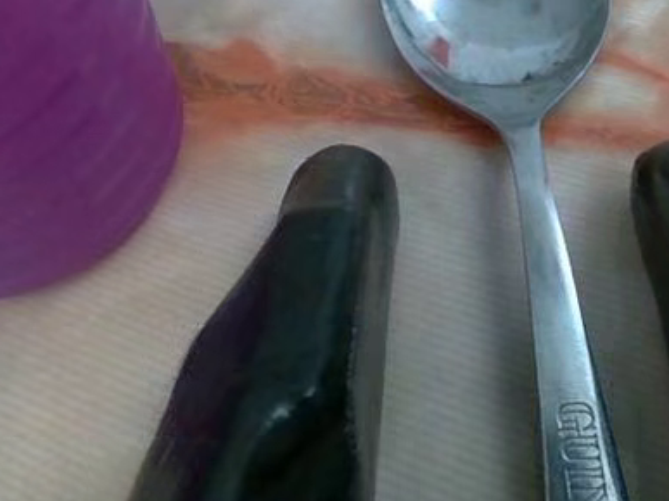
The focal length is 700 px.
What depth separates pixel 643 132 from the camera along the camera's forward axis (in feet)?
0.35

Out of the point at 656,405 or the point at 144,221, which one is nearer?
the point at 656,405

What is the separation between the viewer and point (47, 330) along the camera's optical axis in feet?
0.35

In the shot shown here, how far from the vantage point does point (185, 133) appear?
0.12m

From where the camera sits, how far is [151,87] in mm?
100

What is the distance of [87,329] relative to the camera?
0.344ft

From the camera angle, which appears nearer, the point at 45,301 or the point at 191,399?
the point at 191,399

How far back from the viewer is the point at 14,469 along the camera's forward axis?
98 mm

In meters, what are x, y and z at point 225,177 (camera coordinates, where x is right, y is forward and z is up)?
(-0.018, 0.115, 0.012)

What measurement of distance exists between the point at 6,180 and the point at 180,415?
3.9cm

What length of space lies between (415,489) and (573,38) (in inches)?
2.90

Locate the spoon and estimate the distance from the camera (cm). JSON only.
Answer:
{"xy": [510, 47], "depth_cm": 11.0}

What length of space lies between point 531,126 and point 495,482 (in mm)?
50

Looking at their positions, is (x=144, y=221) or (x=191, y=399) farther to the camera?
(x=144, y=221)

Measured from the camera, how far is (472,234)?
0.349 ft

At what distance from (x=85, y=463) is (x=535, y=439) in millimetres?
57

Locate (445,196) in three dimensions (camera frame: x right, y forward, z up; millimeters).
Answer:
(18, 114, 9)

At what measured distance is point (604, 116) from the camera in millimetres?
107
